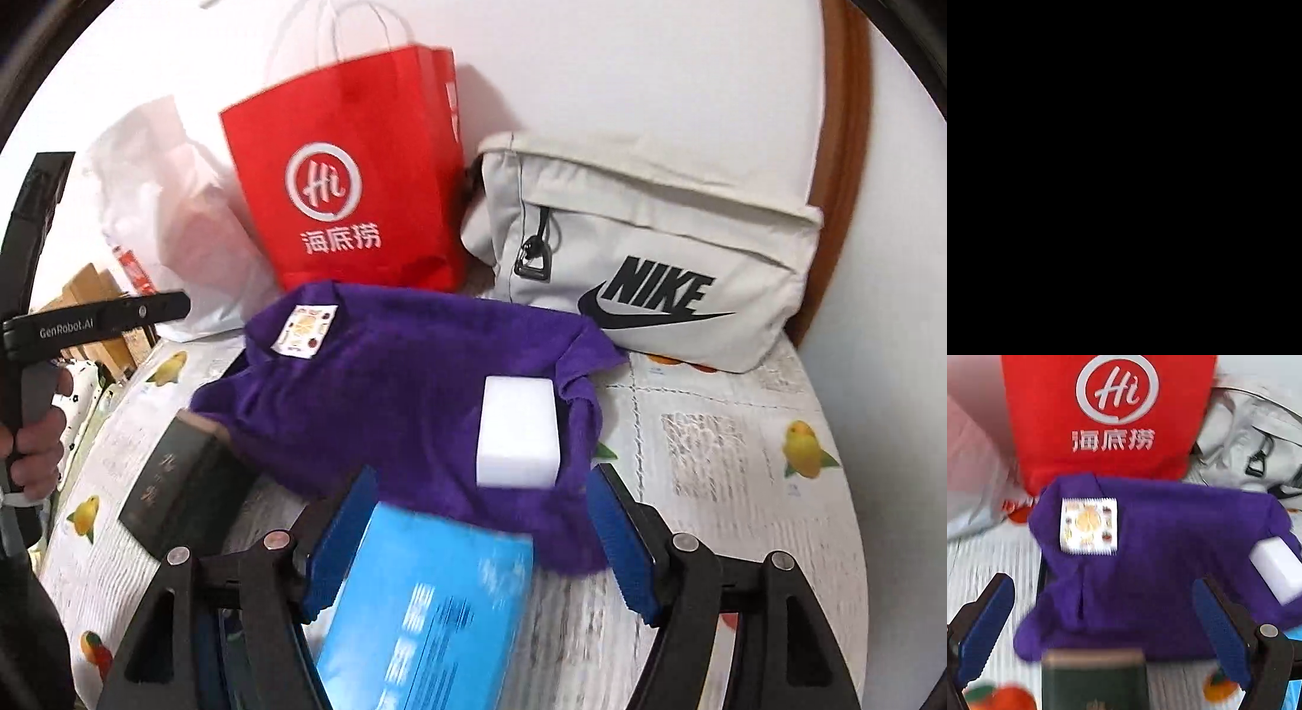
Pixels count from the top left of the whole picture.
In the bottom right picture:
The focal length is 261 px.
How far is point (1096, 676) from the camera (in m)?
0.160
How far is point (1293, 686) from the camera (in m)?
0.151
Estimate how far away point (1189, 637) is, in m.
0.233
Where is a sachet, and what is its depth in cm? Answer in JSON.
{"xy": [1089, 525], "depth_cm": 29.7}
